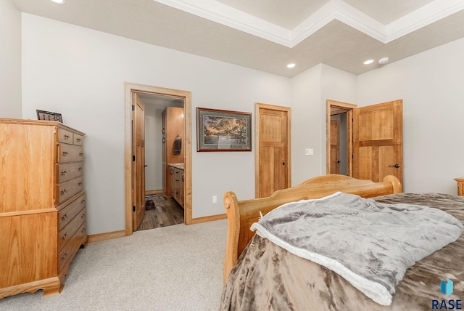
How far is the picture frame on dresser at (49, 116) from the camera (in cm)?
211.5
